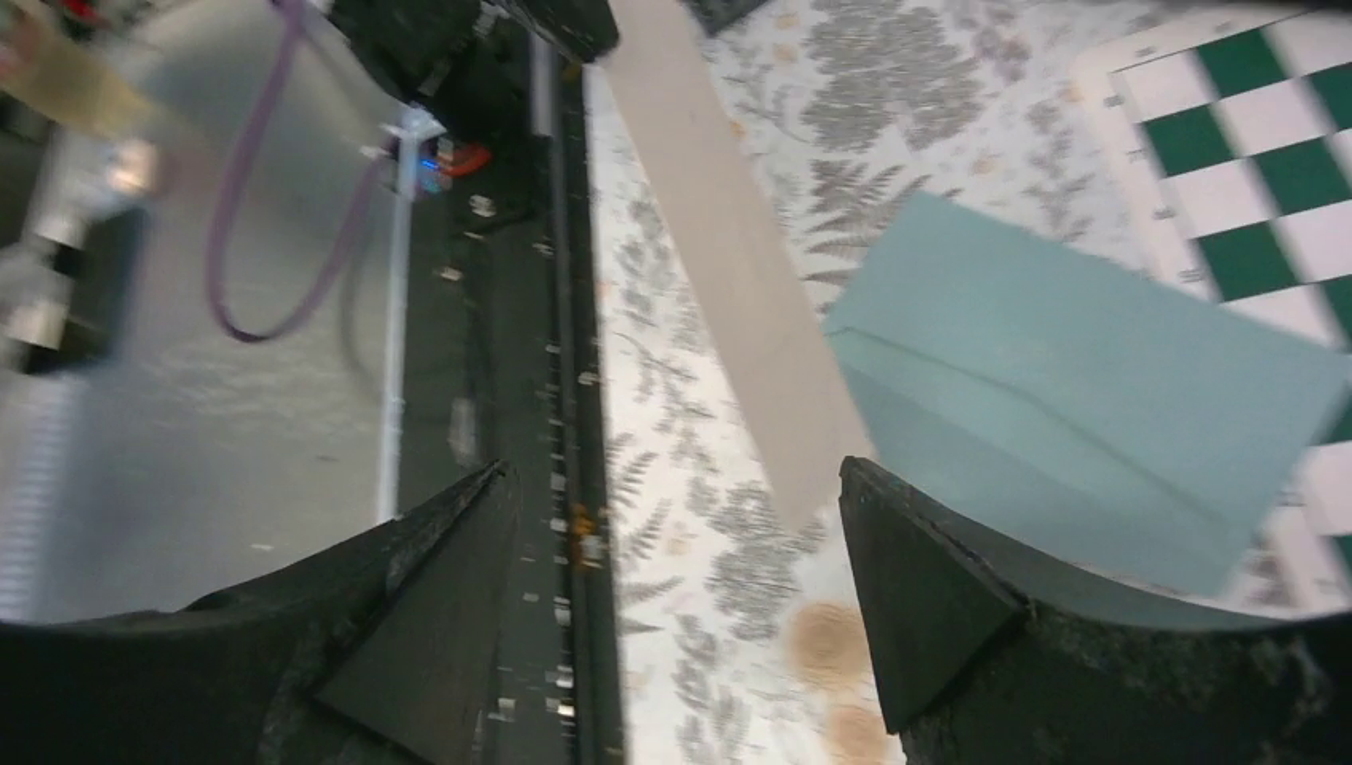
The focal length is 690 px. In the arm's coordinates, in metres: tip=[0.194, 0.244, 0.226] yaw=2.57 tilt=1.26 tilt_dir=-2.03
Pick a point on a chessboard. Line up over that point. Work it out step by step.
Chessboard: at (1218, 91)
Where the gripper would land: (825, 575)
Offset right in the picture ≈ 0.225 m
Offset up in the picture ≈ 0.238 m
Picture right, in the arm's axes = (cos(yaw), sin(yaw)) = (cos(2.57), sin(2.57)) = (-0.841, 0.541)
Picture up, in the arm's axes = (-sin(yaw), cos(yaw)) = (-0.541, -0.841)
Move = offset right × picture right + offset up × picture up = 0.225 × (-0.841, 0.541) + 0.238 × (-0.541, -0.841) = (-0.318, -0.078) m
Target = tip + move = (0.194, 0.244) + (-0.318, -0.078) = (-0.124, 0.166) m
Distance to move = √((-0.318)² + (-0.078)²) = 0.327 m
Already lined up (within 0.02 m)? 0.327 ≥ 0.02, so no
